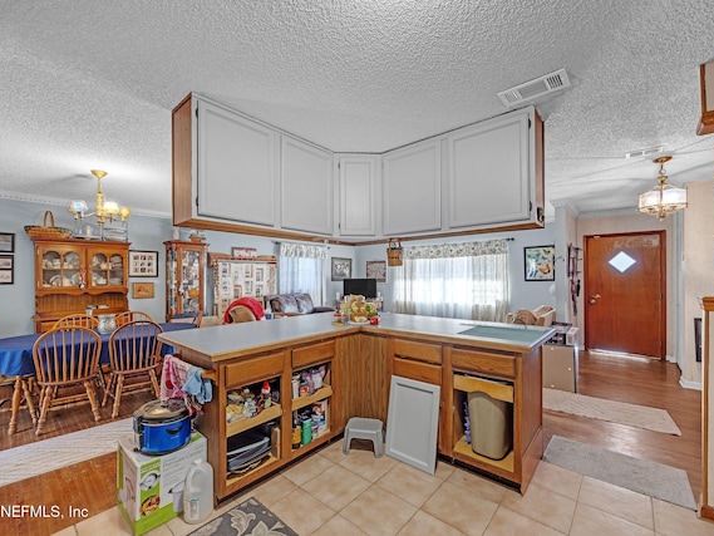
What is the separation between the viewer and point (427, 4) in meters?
1.33

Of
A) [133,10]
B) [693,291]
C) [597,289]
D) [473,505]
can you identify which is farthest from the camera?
[597,289]

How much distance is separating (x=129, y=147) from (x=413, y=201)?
2538mm

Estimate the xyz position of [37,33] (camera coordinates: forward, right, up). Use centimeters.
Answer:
(145, -147, 108)

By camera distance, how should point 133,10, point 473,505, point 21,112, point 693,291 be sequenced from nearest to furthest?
point 133,10
point 473,505
point 21,112
point 693,291

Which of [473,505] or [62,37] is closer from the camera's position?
[62,37]

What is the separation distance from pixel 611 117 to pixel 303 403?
297cm

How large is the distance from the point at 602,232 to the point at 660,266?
92cm

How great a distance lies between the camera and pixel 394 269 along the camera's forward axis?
23.2ft

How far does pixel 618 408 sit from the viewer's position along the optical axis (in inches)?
126

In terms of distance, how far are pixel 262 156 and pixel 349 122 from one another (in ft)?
2.29

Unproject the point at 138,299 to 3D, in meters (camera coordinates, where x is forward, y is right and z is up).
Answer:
(5.22, -3.59, -0.51)

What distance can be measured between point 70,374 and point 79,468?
38.6 inches

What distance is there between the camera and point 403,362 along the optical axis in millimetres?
2362

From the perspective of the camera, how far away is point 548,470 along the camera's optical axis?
2171 millimetres

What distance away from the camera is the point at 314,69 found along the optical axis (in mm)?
1759

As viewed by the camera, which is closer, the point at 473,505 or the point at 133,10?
the point at 133,10

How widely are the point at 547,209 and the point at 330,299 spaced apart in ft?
15.0

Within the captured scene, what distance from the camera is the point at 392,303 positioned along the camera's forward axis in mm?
7118

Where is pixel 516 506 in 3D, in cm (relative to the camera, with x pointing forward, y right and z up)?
(182, 89, -133)

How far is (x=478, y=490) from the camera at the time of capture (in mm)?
1951

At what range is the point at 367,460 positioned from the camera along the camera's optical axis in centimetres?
224
